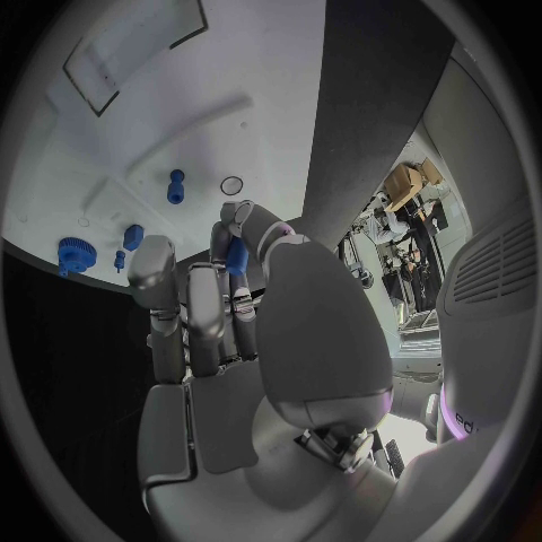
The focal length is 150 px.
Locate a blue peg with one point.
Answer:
(238, 256)

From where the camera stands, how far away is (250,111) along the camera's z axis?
0.270 feet

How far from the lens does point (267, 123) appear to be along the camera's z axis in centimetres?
9.5

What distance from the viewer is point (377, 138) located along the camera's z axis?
0.122 metres

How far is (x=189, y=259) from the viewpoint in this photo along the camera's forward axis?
244 mm

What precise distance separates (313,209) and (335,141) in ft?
0.364

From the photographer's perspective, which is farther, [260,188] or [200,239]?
[200,239]

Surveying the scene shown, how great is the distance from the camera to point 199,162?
0.328 ft

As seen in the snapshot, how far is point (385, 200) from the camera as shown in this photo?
159.2 centimetres

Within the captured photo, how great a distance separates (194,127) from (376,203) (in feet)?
8.307

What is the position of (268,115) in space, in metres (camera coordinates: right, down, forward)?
(0.000, -0.092, 0.090)

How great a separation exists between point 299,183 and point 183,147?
0.420ft

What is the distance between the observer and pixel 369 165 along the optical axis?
0.161m

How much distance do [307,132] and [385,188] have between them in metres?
2.202

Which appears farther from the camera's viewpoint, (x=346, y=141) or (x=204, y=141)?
(x=346, y=141)

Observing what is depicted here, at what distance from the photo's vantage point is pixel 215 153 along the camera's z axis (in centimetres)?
9.9

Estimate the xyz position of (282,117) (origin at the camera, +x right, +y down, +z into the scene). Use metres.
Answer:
(0.011, -0.095, 0.094)
